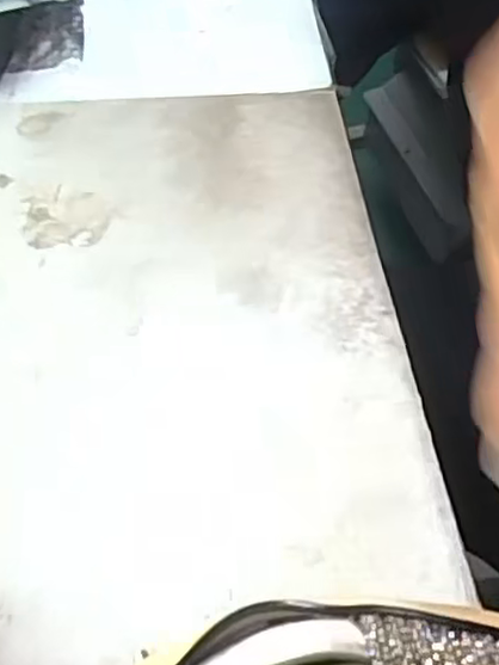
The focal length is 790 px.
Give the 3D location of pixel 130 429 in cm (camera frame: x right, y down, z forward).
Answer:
(-4.0, 3.2, 27.3)

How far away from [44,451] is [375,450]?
0.361ft

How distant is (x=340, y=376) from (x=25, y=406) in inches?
4.35

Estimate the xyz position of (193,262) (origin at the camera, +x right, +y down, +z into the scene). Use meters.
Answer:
(-0.022, -0.028, 0.310)

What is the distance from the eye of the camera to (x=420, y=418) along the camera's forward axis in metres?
0.27

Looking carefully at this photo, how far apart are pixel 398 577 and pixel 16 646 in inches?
4.40

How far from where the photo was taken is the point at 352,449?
0.26 m

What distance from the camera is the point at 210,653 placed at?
16.1 cm

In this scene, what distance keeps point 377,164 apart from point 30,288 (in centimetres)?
111.1

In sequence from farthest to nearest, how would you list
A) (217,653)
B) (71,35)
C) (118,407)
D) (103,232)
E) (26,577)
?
1. (71,35)
2. (103,232)
3. (118,407)
4. (26,577)
5. (217,653)

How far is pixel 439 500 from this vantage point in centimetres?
25.5

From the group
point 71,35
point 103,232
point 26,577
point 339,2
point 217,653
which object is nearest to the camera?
point 217,653

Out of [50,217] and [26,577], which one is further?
[50,217]

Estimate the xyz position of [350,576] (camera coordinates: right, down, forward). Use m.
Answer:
(0.030, 0.071, 0.241)

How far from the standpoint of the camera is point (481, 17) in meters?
0.84

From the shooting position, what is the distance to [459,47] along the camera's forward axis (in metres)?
0.86

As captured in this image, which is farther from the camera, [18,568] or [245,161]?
[245,161]

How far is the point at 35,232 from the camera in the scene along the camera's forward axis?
0.33m

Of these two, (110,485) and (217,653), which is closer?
(217,653)

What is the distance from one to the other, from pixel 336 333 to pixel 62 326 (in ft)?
0.33

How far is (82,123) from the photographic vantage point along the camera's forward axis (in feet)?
1.22

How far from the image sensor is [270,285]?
30.1cm

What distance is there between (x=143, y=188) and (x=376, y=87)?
1012 millimetres
